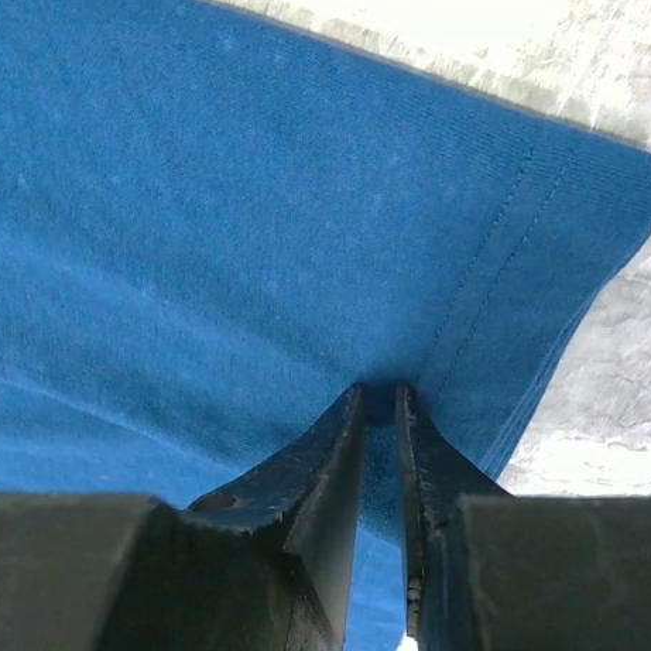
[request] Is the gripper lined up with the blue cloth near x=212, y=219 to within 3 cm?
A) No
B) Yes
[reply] A) No
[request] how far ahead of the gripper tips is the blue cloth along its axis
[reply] 1.7 cm.
